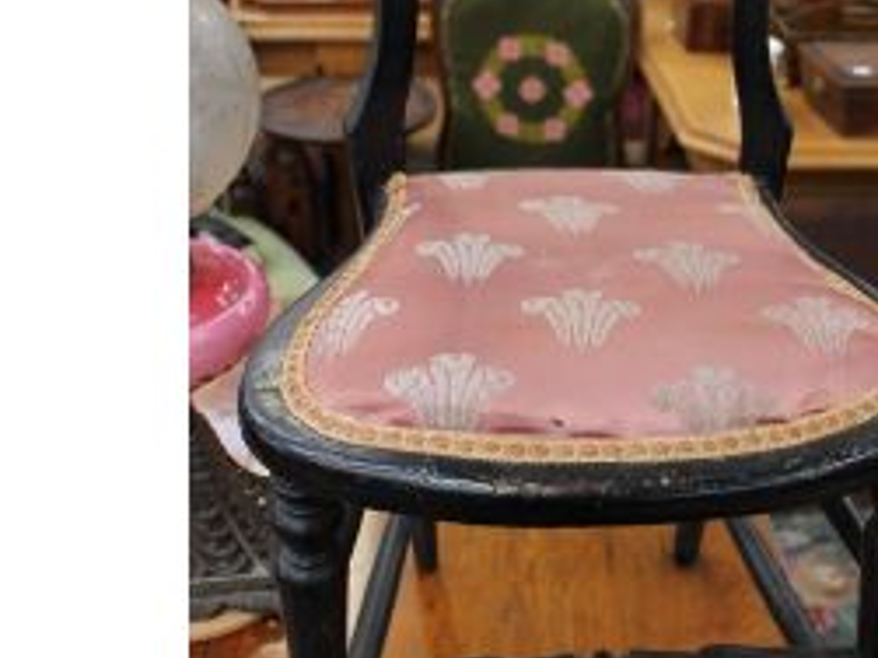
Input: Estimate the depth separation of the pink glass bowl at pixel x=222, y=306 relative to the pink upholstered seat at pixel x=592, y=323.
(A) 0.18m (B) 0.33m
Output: B
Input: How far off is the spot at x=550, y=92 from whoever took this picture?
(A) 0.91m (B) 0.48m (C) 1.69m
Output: C
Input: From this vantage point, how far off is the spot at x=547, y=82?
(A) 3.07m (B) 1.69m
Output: B
